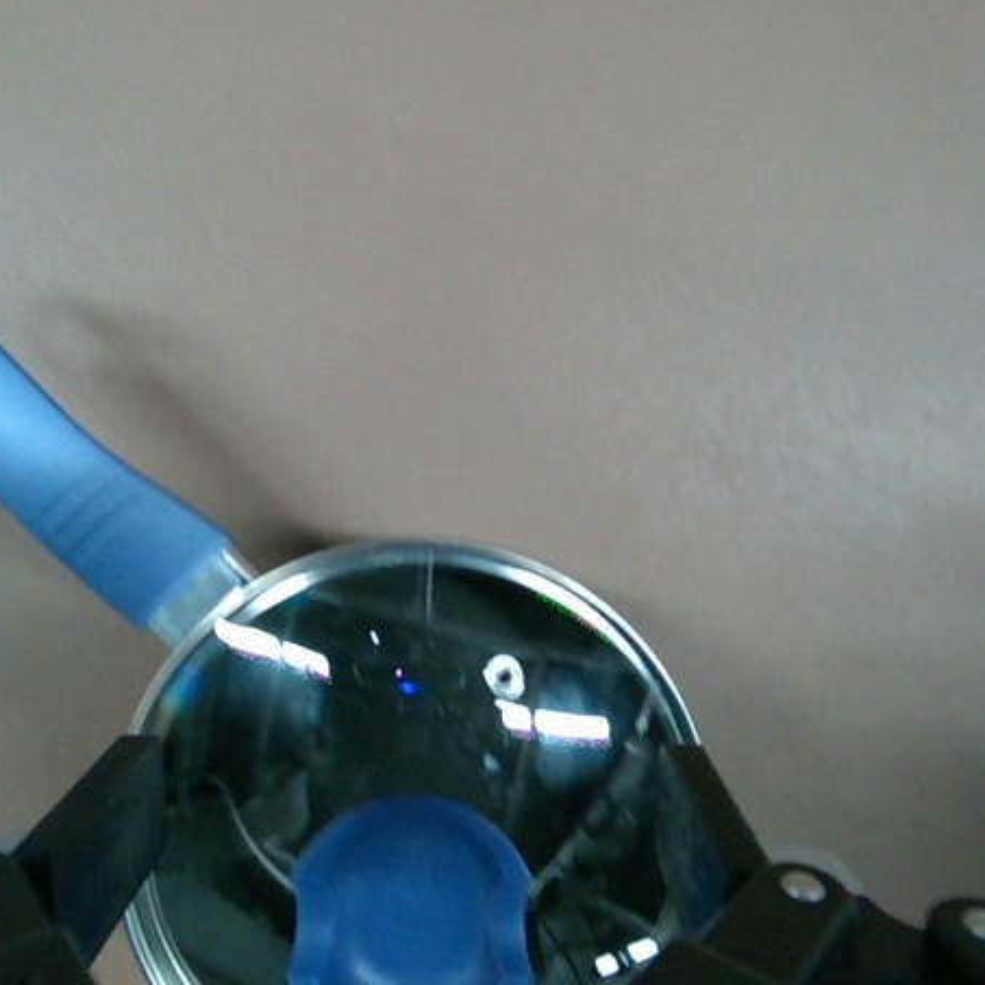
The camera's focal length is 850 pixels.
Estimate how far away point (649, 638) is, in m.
0.327
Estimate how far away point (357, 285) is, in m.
0.321
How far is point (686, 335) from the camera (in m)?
0.327
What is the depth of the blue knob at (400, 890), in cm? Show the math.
Actual span ≈ 5.3 cm
Opposite edges: (294, 890), (527, 890)
Span in pixels = 527 − 294 = 233 px
Distance from the camera = focal length × actual span / span in pixels = 850 × 5.3 / 233 = 19.3 cm
